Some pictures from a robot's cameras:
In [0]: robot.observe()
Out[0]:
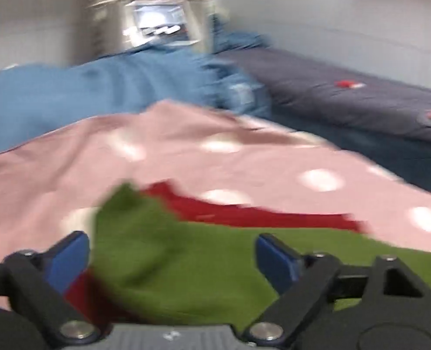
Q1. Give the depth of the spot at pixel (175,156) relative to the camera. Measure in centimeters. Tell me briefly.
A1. Maybe 54.3 cm.

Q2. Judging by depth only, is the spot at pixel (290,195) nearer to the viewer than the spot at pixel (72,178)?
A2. no

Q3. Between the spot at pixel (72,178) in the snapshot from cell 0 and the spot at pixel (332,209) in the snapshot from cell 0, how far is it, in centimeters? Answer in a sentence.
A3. I get 38.6 cm.

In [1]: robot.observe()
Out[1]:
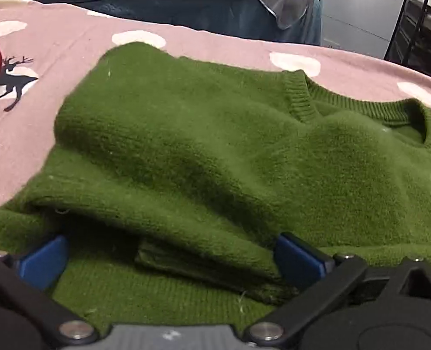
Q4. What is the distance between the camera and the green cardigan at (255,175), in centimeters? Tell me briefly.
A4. 15.1 cm, roughly.

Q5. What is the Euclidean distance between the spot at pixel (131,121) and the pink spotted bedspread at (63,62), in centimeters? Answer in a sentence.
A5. The distance is about 19.1 cm.

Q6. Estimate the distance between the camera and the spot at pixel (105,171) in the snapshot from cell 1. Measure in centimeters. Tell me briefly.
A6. Somewhere near 14.4 cm.

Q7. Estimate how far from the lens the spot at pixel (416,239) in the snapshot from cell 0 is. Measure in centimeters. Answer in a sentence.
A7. The depth is 41.5 cm.

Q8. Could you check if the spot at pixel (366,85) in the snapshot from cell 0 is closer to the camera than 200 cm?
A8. yes

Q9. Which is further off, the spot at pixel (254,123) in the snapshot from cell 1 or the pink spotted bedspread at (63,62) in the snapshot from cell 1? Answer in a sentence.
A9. The pink spotted bedspread at (63,62) in the snapshot from cell 1 is further away.

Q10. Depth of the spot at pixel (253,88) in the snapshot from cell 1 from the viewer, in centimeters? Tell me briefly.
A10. Around 26.4 cm.

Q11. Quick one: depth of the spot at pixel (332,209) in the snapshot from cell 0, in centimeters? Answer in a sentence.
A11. It's about 47.0 cm away.

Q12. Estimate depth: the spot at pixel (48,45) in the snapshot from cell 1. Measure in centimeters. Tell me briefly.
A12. Looks like 31.4 cm.

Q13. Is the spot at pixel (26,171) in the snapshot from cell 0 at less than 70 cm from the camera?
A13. yes

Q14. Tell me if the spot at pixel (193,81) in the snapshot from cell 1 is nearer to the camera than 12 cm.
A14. no

